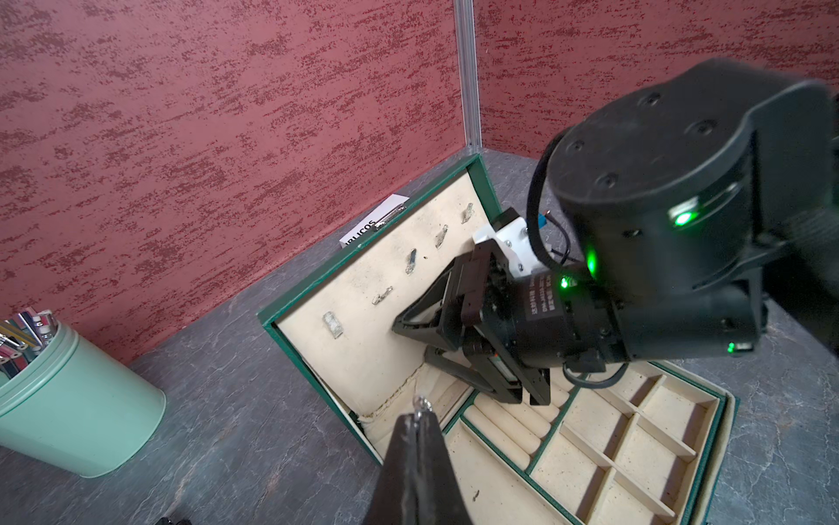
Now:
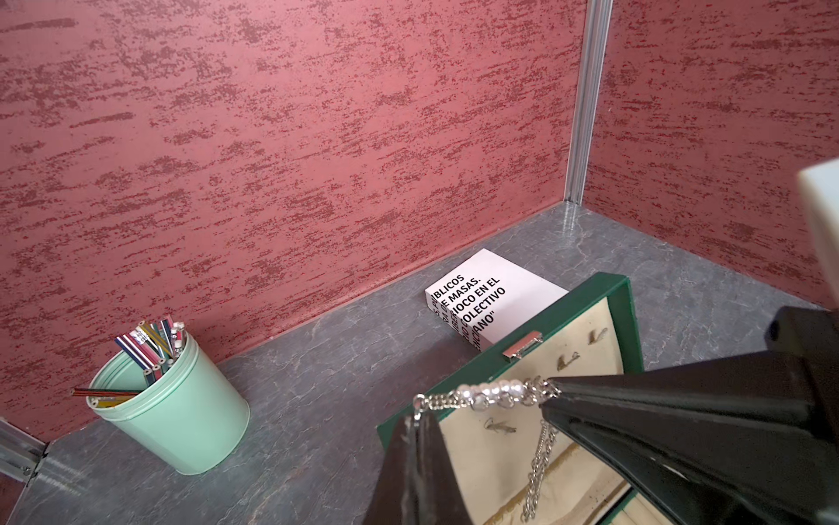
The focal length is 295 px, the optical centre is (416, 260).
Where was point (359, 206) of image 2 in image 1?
[255, 169]
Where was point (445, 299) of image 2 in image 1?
hidden
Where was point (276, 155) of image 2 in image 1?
[138, 117]
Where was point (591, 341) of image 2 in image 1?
[464, 221]
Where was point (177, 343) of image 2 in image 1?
[43, 328]
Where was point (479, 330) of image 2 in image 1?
hidden
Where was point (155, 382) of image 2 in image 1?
[19, 372]
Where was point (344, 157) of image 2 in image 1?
[224, 115]
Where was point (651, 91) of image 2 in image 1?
[514, 27]
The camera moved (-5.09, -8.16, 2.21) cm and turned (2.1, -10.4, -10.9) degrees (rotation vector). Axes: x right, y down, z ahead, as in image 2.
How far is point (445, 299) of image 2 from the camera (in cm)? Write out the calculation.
In image 1: hidden, so can't triangulate
Estimated depth: about 50.8 cm
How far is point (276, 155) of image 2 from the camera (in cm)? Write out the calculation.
In image 1: (138, 117)
Lens distortion: small
Corrected for the turn = (138, 117) rotated by (-2.1, 10.4, 10.9) degrees = (254, 109)
Shift in y = 109 - 155 = -46 px
Pixels from centre = 109 - 260 = -151 px
Depth = (focal length * move down - pixels from centre * move ahead) / shift = (295 * (-8.16) - (-151) * 2.21) / (-46) = (-2407.2 - (-333.71)) / (-46) = -2073.49 / (-46) = 45.1 cm
